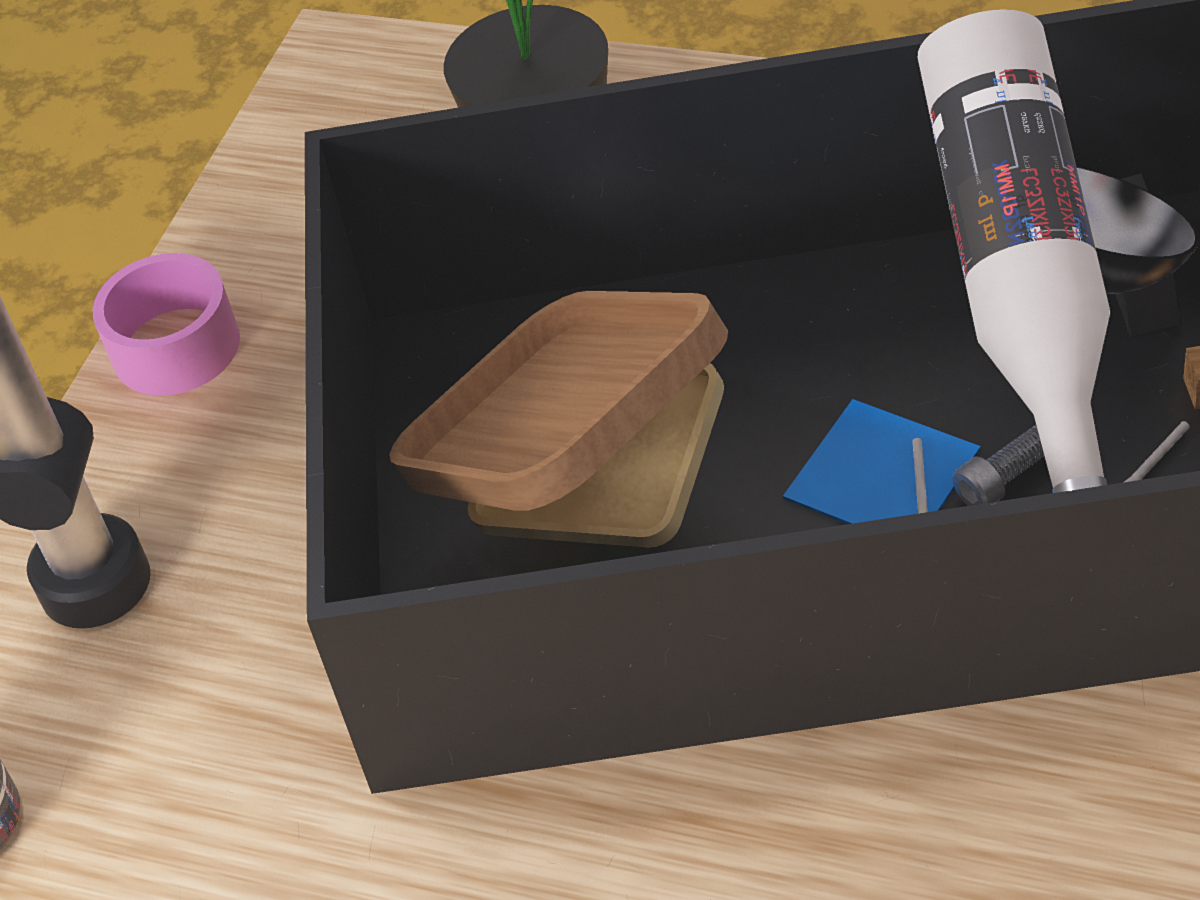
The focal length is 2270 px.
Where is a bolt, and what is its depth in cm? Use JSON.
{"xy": [997, 469], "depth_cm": 139.7}
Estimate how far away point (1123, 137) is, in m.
1.52
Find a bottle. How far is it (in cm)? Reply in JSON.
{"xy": [1021, 225], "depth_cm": 127.6}
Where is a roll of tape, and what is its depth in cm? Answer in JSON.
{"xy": [156, 297], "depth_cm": 161.0}
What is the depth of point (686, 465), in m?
1.34
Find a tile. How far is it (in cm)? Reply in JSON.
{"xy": [877, 467], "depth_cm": 143.6}
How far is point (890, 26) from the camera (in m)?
2.71
